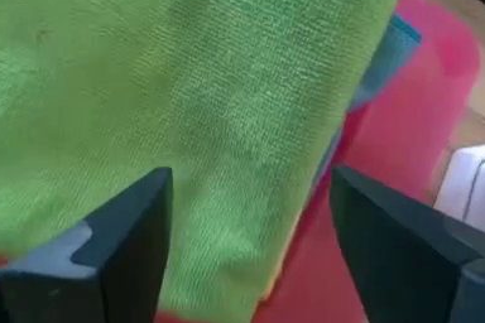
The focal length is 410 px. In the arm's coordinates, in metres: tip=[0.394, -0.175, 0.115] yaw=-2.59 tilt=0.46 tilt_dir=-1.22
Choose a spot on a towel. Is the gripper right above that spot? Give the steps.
Towel: at (115, 41)
Where the gripper would land: (224, 171)
Error right in the picture ≈ -0.045 m
Error up in the picture ≈ 0.052 m
Picture right, in the arm's axes = (cos(yaw), sin(yaw)) = (cos(-2.59), sin(-2.59)) = (-0.852, -0.524)
Picture up, in the arm's axes = (-sin(yaw), cos(yaw)) = (0.524, -0.852)
Move = error right * picture right + error up * picture up = -0.045 * (-0.852, -0.524) + 0.052 * (0.524, -0.852) = (0.066, -0.021) m
Target = tip + move = (0.394, -0.175) + (0.066, -0.021) = (0.460, -0.196) m
Length of the move = sqrt(0.066^2 + (-0.021)^2) = 0.069 m
Lined up (within 0.02 m)? 0.069 >= 0.02, so no
